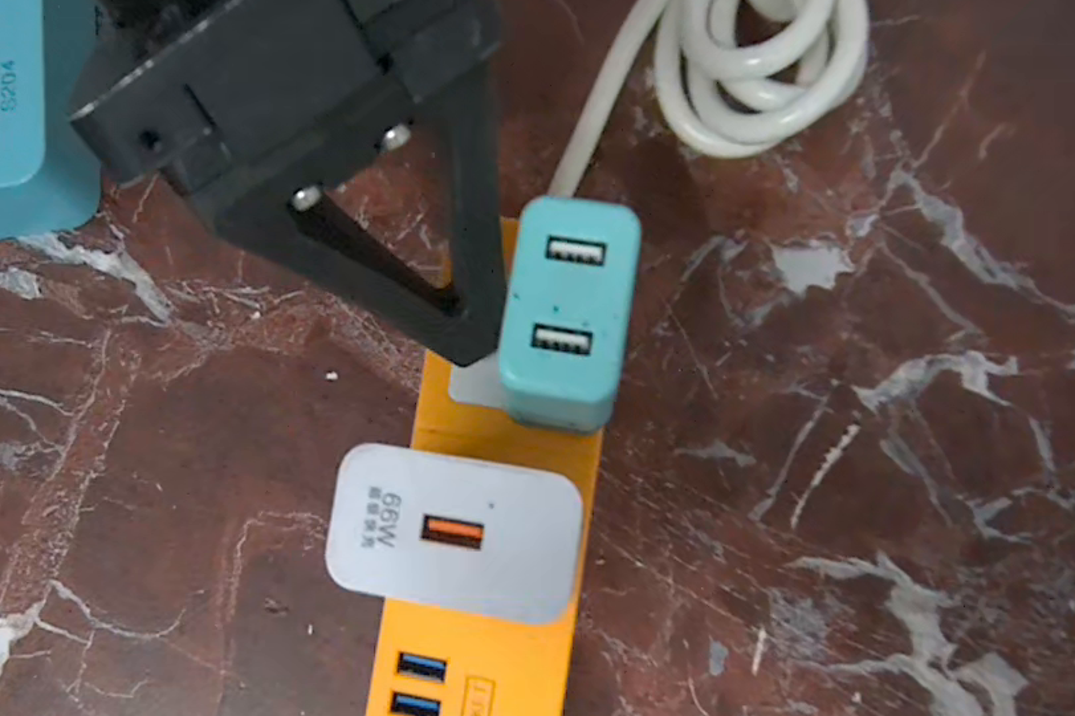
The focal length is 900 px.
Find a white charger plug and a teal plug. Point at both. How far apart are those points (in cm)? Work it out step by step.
White charger plug: pixel (451, 535), depth ≈ 18.3 cm
Teal plug: pixel (575, 264), depth ≈ 18.8 cm
Difference in the image plane ≈ 5.9 cm
Depth difference = 18.8 − 18.3 = 0.5 cm
Total distance = √(difference in the image plane² + depth difference²) = √(5.9² + 0.5²) = 5.9 cm
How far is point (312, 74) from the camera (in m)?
0.137
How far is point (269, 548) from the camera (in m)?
0.269
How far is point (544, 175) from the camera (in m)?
0.270
